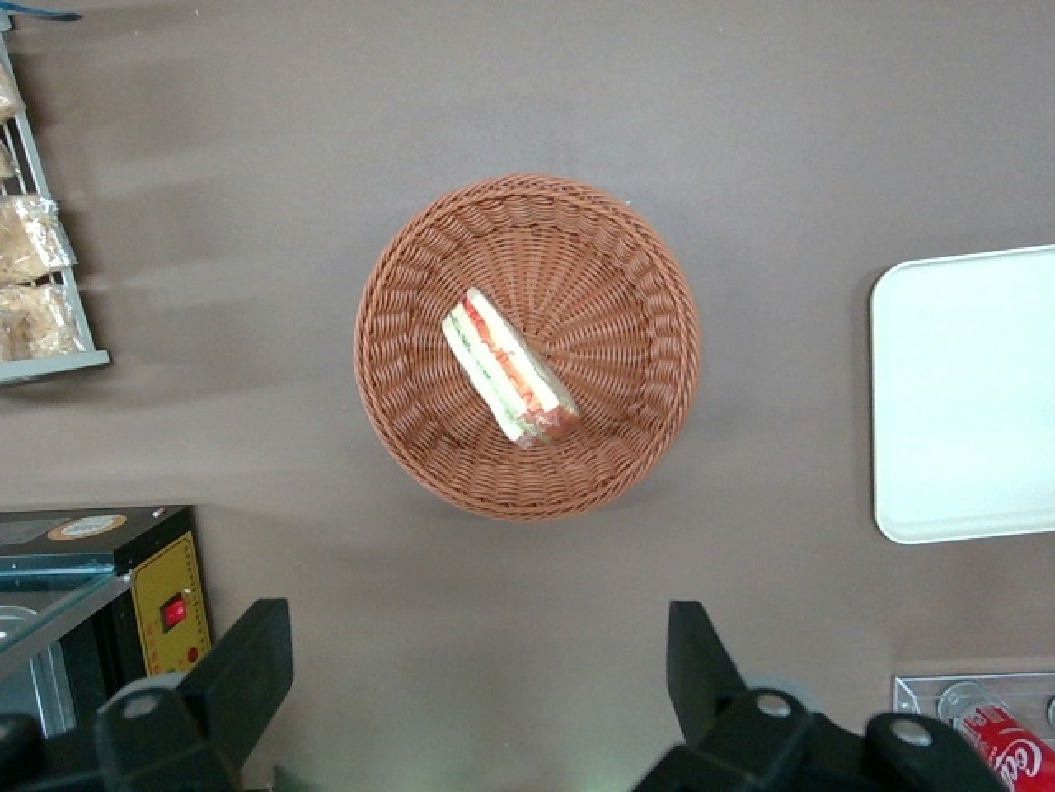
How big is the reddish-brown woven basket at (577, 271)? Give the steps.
Actual span ≈ 29.2 cm
Edges: (528, 175), (528, 520)
Span in the image = 520 - 175 = 345 px
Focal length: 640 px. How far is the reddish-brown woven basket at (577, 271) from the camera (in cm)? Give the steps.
Distance from the camera = focal length · actual span / span in the image = 640 · 29.2 / 345 = 54.2 cm
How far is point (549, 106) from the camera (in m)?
0.555
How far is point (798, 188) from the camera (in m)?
0.558
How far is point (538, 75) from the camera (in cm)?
55.0
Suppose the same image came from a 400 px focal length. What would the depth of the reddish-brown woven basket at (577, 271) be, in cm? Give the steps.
Distance from the camera = focal length · actual span / span in the image = 400 · 29.2 / 345 = 33.9 cm
